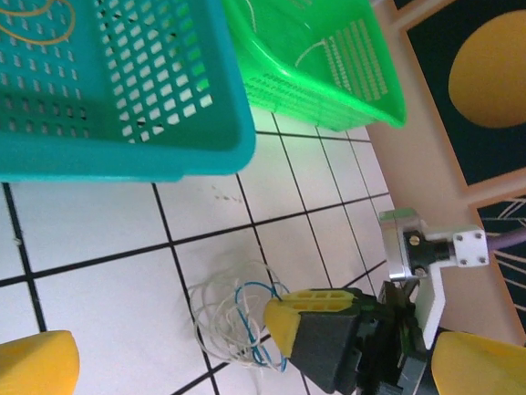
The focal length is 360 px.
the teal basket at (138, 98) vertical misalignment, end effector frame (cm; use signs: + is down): -4
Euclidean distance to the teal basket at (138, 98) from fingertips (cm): 20
